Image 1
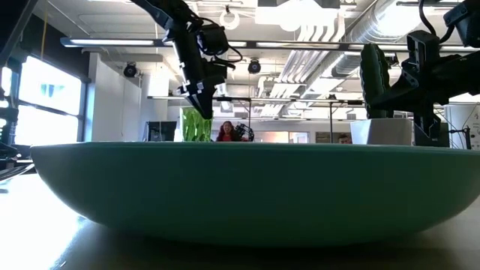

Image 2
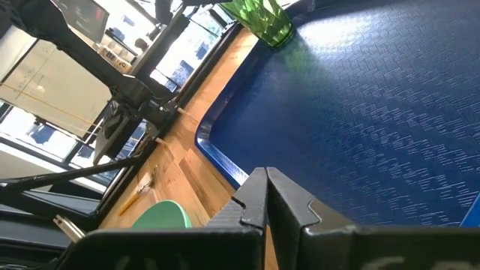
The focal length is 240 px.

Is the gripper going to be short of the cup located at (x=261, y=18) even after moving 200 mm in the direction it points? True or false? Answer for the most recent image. True.
